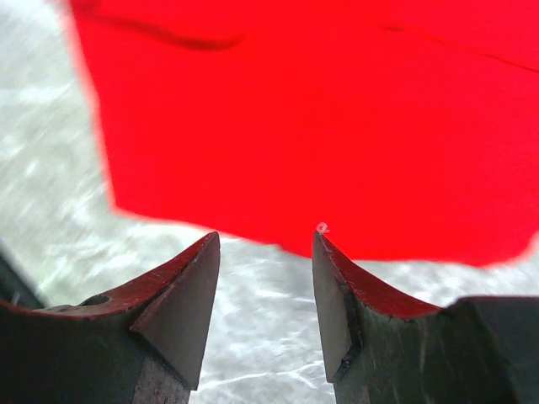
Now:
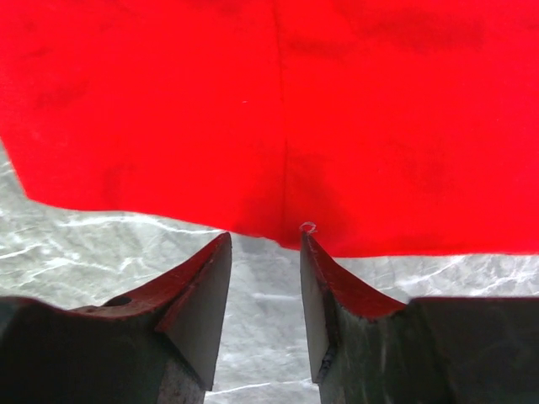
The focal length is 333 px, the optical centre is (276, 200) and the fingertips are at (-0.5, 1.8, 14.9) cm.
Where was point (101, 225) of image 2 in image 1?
[157, 231]
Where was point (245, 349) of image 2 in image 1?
[248, 340]
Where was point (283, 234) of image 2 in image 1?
[288, 242]
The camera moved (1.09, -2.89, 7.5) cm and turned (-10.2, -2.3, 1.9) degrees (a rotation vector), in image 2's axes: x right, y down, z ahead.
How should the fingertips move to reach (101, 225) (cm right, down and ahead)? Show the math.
In image 1: (157, 231)
Lens distortion: small
Without the rotation = (157, 231) rotated by (10.2, 2.3, -1.9) degrees = (172, 175)
Disparity in x = 172 - 101 = 71 px
Pixels from centre = 172 - 276 = -104 px
Depth = (focal length * move right - pixels from centre * move ahead) / disparity = (333 * 1.09 - (-104) * 7.5) / 71 = (362.97 - (-780)) / 71 = 1142.97 / 71 = 16.1 cm
Right of the camera = (x - centre x) * depth / focal length = (101 - 276) * 16.1 / 333 = -8.5 cm
Down from the camera = (y - centre y) * depth / focal length = (225 - 200) * 16.1 / 333 = 1.2 cm
Offset = (right, down, depth) - fingertips = (-8.5, 1.2, 16.1) - (-0.5, 1.8, 14.9) = (-8.0, -0.6, 1.2) cm
Is that point where the fingertips would close? no
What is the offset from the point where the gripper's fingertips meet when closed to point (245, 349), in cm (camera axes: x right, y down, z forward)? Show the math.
In image 1: (248, 340)
Lens distortion: small
Without the rotation = (248, 340) rotated by (10.2, 2.3, -1.9) degrees = (266, 275)
Disparity in y = 275 - 349 = -74 px
Pixels from centre = 275 - 200 = 75 px
Depth = (focal length * move down - pixels from centre * move ahead) / disparity = (333 * (-2.89) - 75 * 7.5) / (-74) = (-962.37 - 562.5) / (-74) = -1524.87 / (-74) = 20.6 cm
Right of the camera = (x - centre x) * depth / focal length = (245 - 276) * 20.6 / 333 = -1.9 cm
Down from the camera = (y - centre y) * depth / focal length = (349 - 200) * 20.6 / 333 = 9.2 cm
Offset = (right, down, depth) - fingertips = (-1.9, 9.2, 20.6) - (-0.5, 1.8, 14.9) = (-1.4, 7.4, 5.7) cm
Is that point where the fingertips would close? no
